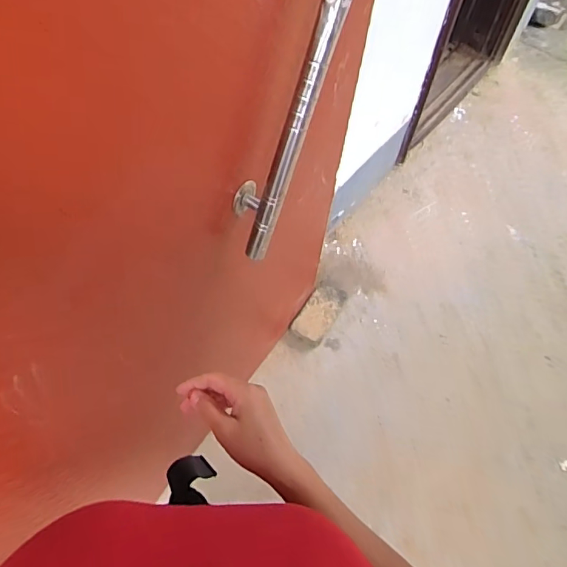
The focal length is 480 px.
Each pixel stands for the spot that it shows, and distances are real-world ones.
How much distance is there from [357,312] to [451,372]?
0.397 metres

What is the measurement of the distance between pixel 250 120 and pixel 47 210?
1.233 feet

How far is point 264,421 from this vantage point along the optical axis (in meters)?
0.476

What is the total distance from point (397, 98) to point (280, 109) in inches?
46.76

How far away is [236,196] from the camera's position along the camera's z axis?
0.833 m

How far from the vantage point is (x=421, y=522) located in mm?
1442

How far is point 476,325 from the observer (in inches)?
71.08

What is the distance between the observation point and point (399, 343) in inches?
69.75

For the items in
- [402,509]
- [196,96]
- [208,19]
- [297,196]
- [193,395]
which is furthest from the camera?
[402,509]

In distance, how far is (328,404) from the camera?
1.622 m

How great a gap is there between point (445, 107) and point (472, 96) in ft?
0.810

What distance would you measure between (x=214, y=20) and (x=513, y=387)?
1581mm

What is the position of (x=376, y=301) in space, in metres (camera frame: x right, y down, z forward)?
(0.353, 0.068, 1.850)

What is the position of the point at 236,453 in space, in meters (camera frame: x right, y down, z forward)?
(-0.045, 0.161, 0.461)

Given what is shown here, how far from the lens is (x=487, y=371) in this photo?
67.99 inches

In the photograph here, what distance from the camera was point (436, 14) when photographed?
1.627 metres

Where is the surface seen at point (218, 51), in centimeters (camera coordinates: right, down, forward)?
(-8.3, -29.8, 62.3)

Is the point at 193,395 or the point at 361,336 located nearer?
the point at 193,395

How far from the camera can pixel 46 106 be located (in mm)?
442

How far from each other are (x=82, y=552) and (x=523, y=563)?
5.011 feet

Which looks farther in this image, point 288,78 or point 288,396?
point 288,396

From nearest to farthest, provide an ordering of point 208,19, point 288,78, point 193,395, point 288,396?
point 193,395 < point 208,19 < point 288,78 < point 288,396

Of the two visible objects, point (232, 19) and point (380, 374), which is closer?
point (232, 19)
